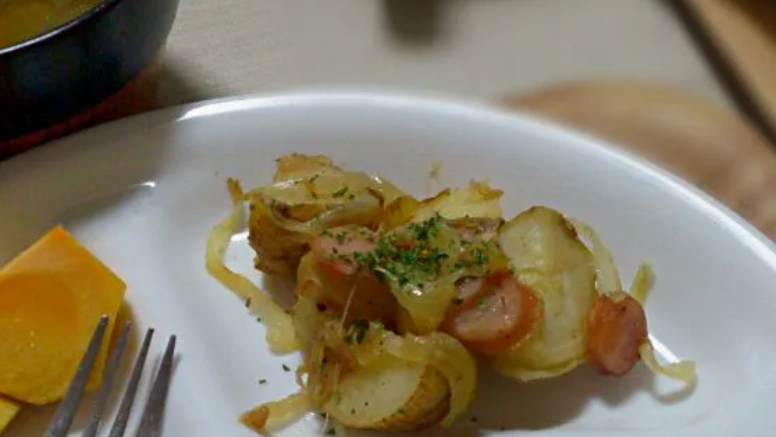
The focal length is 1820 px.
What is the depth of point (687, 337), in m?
0.411
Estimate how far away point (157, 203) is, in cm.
40.2
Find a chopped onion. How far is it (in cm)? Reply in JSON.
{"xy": [244, 284], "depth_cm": 40.3}
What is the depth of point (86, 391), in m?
0.382
